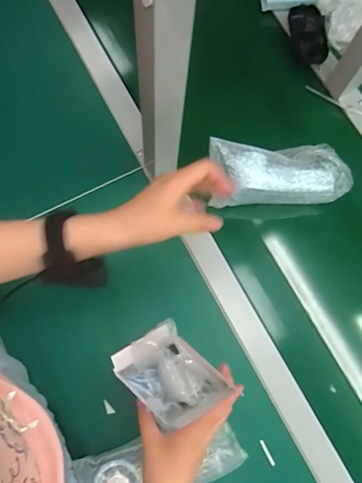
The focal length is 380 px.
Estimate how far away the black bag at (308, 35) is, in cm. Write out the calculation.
Opposite edges: (304, 4), (312, 65)
True size ~ 10.5 cm
Apparent size = sqrt((312 - 304)**2 + (65 - 4)**2) = 62 px
Distance = focal length * true size / apparent size = 380 * 10.5 / 62 = 64.4 cm
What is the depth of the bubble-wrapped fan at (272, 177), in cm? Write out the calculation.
Opposite edges: (224, 172), (351, 170)
True size ~ 18.6 cm
Apparent size = sqrt((351 - 224)**2 + (172 - 170)**2) = 127 px
Distance = focal length * true size / apparent size = 380 * 18.6 / 127 = 55.7 cm
